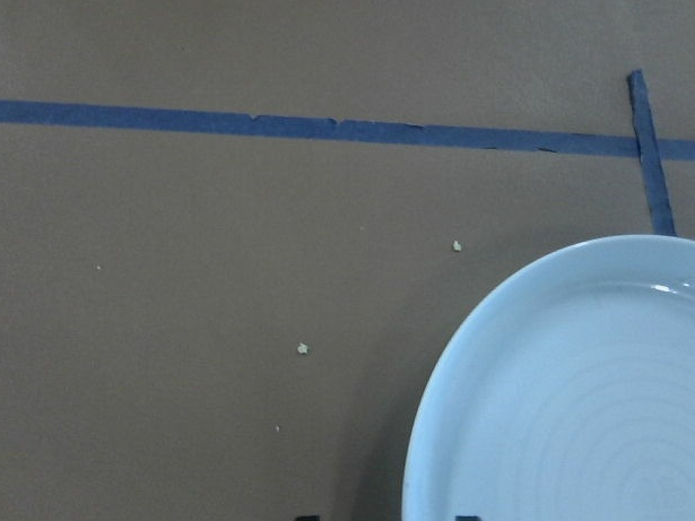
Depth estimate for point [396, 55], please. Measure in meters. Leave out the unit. 0.224
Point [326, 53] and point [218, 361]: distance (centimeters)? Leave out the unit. 13.2
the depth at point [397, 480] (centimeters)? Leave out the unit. 17.2
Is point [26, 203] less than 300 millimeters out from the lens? yes
